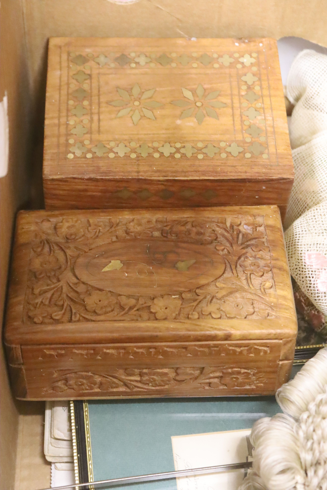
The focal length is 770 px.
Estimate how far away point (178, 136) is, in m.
0.58
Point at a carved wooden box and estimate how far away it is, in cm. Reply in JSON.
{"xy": [150, 304], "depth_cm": 52.6}
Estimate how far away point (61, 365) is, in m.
0.53
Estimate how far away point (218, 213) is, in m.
0.57
